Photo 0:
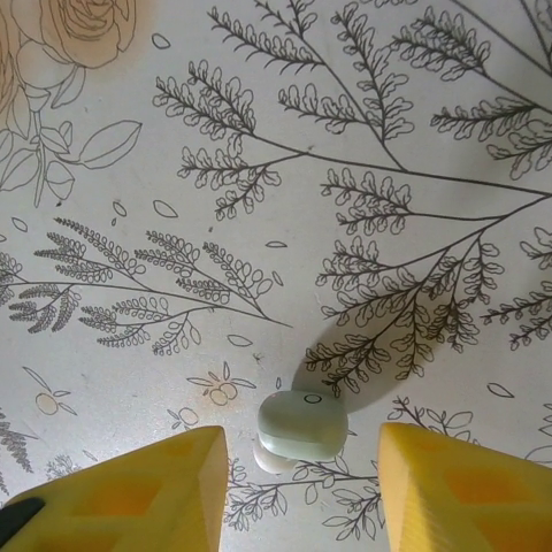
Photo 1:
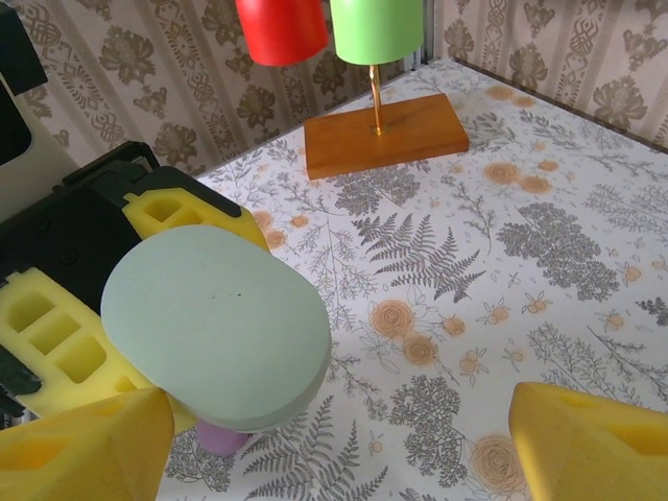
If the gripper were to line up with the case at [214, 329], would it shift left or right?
left

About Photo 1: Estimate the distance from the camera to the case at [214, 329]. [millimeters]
92

